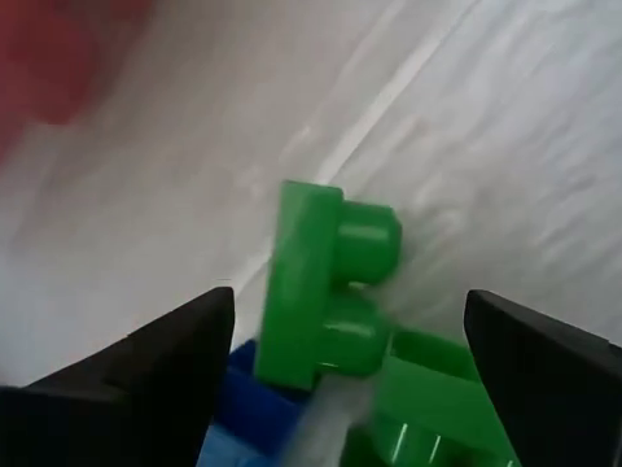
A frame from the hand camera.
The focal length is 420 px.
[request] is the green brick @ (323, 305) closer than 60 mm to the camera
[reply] no
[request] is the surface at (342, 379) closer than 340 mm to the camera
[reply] yes
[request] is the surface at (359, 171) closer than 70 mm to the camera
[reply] no
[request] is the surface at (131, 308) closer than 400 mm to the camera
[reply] yes
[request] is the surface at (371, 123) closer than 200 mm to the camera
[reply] yes
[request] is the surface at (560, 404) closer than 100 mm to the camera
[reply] yes
